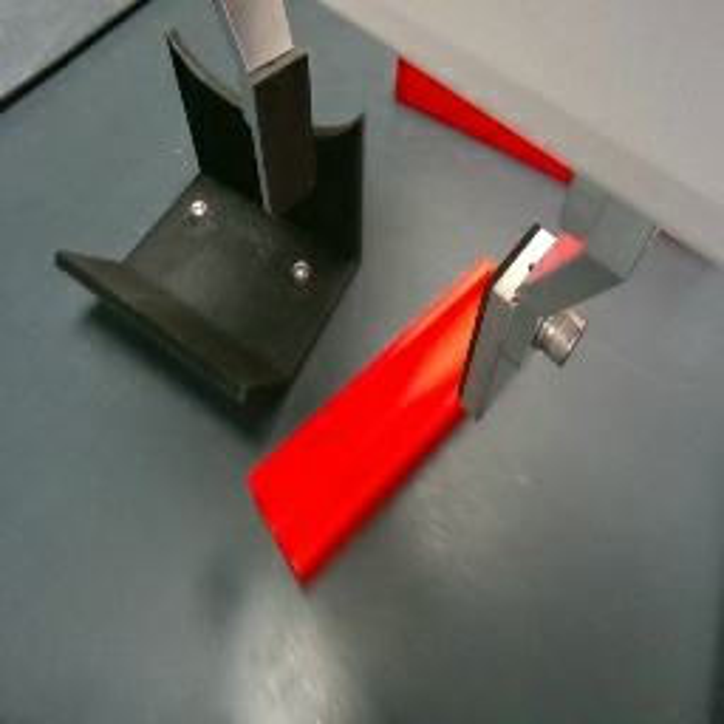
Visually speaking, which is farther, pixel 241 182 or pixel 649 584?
pixel 241 182

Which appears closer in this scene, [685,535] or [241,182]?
[685,535]

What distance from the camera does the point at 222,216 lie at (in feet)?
0.893

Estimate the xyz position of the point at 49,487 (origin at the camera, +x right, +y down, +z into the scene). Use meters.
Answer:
(-0.144, 0.045, 0.207)

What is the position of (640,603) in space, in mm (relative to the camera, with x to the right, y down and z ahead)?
(122, 77, 186)

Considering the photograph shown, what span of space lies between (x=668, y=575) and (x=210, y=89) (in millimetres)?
286

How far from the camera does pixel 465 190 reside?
29.3 centimetres

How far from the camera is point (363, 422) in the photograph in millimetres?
196

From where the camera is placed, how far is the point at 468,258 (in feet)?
0.879

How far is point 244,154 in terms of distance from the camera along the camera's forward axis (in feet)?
0.839

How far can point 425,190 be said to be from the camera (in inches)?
11.53

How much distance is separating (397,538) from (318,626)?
4.4cm

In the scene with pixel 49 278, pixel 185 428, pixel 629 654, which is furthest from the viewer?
pixel 49 278

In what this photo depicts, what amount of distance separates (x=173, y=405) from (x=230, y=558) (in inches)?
2.71

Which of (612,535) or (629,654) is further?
(612,535)

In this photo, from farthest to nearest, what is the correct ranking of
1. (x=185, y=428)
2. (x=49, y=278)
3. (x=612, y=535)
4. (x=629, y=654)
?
(x=49, y=278) > (x=185, y=428) > (x=612, y=535) > (x=629, y=654)

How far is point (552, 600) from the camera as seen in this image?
0.611 ft

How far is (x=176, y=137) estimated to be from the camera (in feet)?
1.035

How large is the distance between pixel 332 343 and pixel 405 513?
0.080 meters

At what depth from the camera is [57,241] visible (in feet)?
0.896

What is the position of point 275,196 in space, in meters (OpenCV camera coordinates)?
(-0.031, -0.050, 0.177)

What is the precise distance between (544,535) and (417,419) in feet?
0.230

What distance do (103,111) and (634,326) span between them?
37.8 cm
